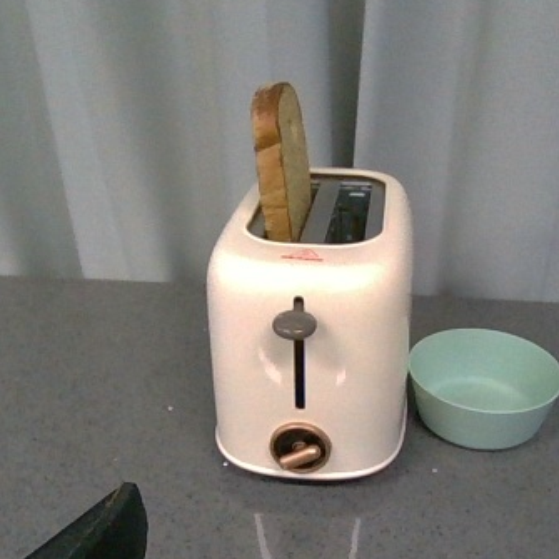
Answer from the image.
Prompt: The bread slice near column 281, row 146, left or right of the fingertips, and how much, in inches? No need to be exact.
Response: left: 2 inches

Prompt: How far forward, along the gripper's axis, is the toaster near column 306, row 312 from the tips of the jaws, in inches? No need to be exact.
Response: approx. 10 inches

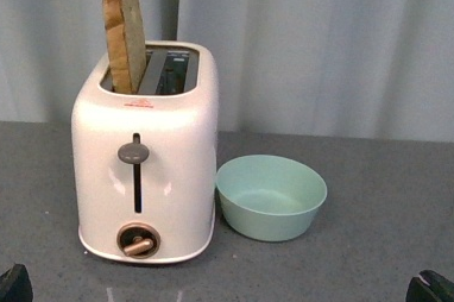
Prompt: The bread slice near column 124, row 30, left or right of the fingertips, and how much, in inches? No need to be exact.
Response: left: 2 inches

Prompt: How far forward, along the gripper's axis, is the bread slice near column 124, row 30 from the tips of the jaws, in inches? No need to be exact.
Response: approx. 14 inches

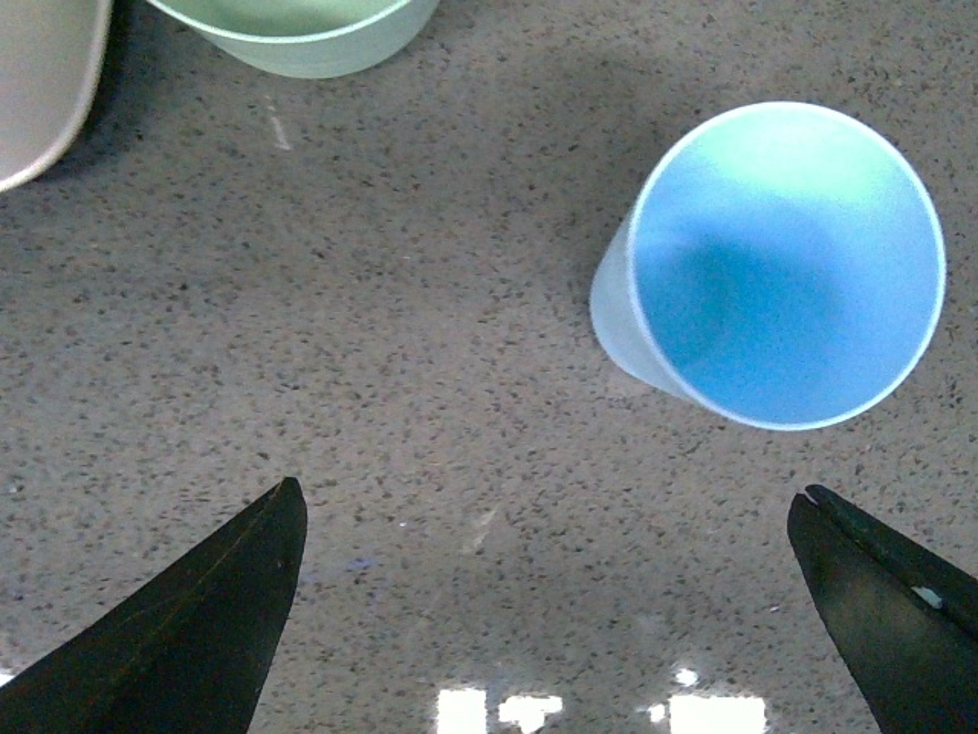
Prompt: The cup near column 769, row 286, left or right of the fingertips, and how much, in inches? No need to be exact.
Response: right: 3 inches

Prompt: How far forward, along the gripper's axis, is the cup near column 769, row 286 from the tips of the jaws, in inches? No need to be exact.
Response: approx. 4 inches

